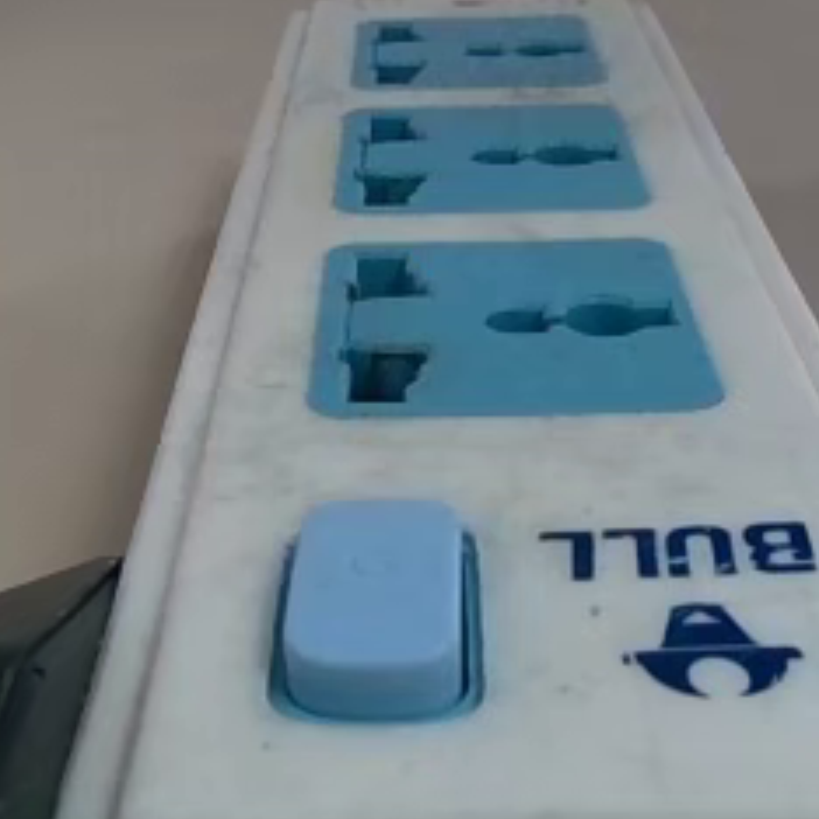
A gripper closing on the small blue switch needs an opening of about 0.4 in.
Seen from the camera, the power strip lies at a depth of 3.2 in.
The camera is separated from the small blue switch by 3.3 in.
